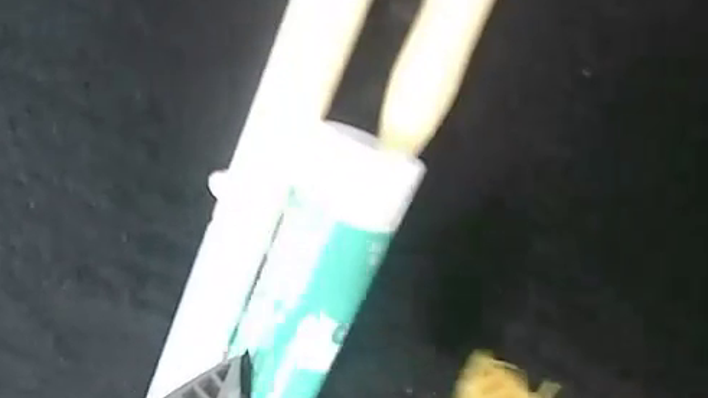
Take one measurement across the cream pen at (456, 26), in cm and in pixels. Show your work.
True size ≈ 1.1 cm
Opposite edges: (420, 10), (479, 36)
Apparent size = √((479 − 420)² + (36 − 10)²) = 64 px
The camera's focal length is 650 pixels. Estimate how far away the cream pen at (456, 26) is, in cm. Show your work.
Depth = focal length × true size / apparent size = 650 × 1.1 / 64 = 11.2 cm
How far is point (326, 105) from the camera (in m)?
0.120
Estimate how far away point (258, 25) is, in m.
0.116
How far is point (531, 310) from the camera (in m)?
0.129
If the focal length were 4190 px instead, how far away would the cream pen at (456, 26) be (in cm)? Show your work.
Depth = focal length × true size / apparent size = 4190 × 1.1 / 64 = 72.0 cm
